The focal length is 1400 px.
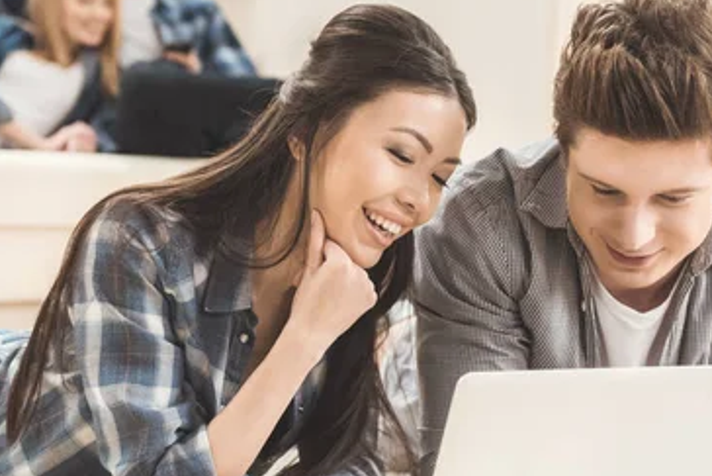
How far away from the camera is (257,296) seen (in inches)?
56.5

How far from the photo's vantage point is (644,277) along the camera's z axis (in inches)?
54.8

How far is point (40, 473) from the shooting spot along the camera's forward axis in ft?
4.71

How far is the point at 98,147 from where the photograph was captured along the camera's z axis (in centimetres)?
346

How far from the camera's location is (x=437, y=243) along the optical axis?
150cm

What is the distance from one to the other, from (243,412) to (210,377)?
0.29 feet

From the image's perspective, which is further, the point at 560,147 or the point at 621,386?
the point at 560,147

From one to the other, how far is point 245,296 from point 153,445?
0.18 m

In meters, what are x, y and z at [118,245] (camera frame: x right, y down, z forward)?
(-0.23, 0.01, 1.35)

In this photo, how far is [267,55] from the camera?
14.6ft

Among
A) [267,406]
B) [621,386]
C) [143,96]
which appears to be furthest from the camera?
[143,96]

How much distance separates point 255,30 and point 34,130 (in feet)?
4.02

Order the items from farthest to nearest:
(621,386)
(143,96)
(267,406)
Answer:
(143,96)
(267,406)
(621,386)

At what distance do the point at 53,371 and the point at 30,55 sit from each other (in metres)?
2.14

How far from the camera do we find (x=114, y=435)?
52.0 inches

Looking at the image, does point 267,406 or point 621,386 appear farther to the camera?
point 267,406

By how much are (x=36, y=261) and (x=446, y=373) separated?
5.33 ft

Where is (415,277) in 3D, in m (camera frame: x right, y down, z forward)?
(0.06, 0.04, 1.52)

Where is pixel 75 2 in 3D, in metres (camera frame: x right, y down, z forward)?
(-0.71, -0.59, 3.50)

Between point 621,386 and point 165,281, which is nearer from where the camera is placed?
point 621,386

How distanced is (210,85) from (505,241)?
6.02 ft

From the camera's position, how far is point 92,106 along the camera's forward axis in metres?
3.52

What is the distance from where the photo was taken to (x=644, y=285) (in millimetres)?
1420
